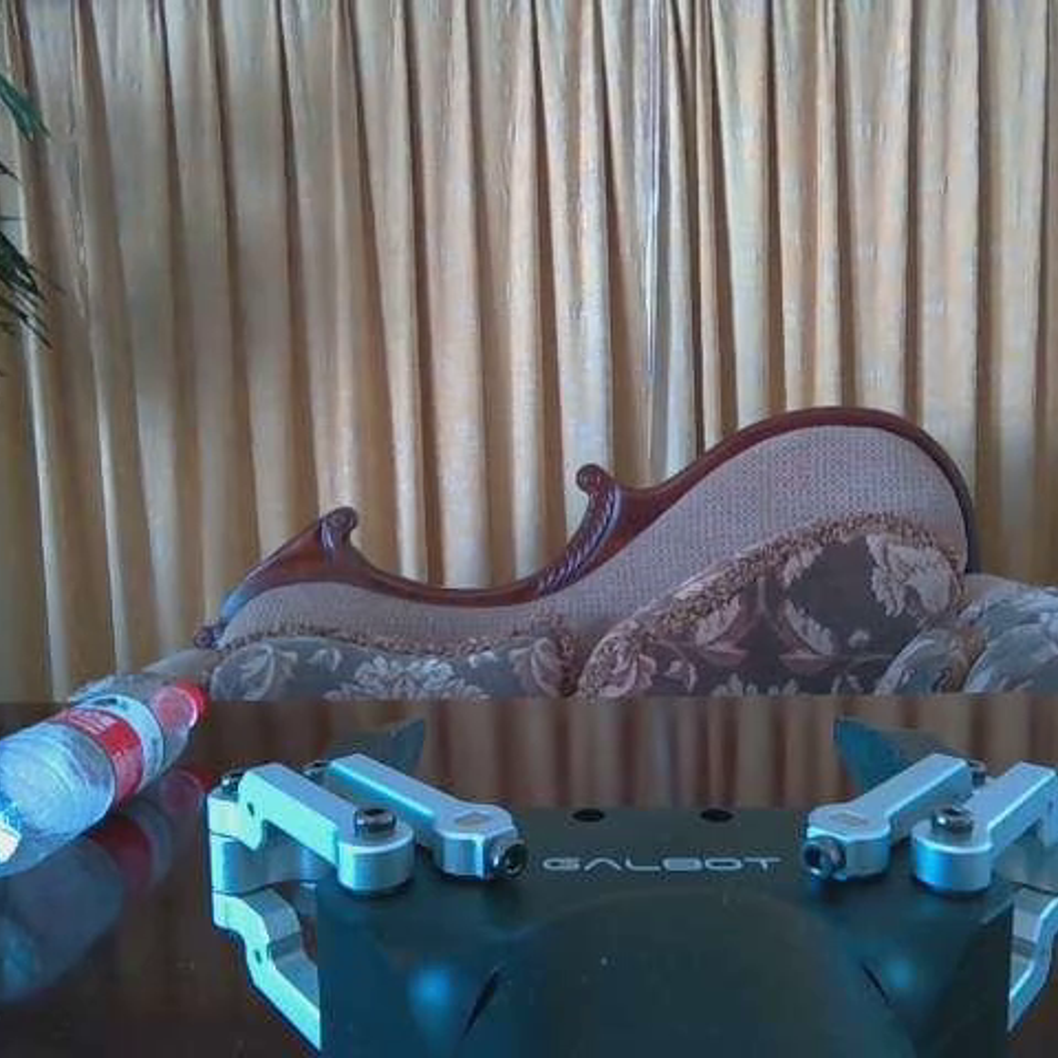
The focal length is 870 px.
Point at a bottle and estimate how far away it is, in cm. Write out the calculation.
Pixel: (42, 783)
Edges: (42, 723), (98, 821)
Size in the image = sqrt((98 - 42)^2 + (821 - 723)^2) = 113 px
Real size ≈ 6.0 cm
Depth = focal length * real size / size in the image = 870 * 6.0 / 113 = 46.2 cm
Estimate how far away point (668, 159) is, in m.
2.306
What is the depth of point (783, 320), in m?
2.385
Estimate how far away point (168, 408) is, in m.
2.458
